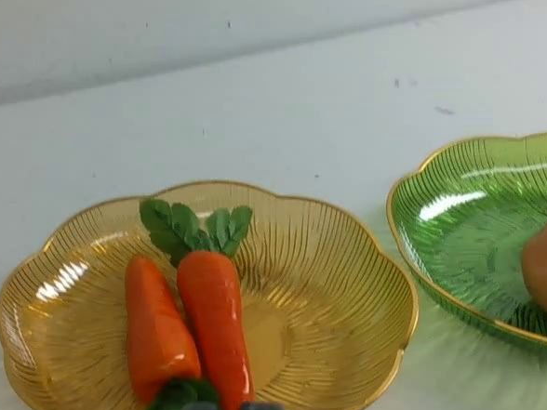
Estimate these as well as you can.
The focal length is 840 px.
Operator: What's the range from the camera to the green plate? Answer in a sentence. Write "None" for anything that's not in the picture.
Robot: The estimated depth of the green plate from the camera is 24.3 inches.
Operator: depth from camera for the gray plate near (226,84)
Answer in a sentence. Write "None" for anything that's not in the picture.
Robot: None
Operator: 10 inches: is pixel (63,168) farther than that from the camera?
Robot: yes
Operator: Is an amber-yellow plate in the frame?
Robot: yes
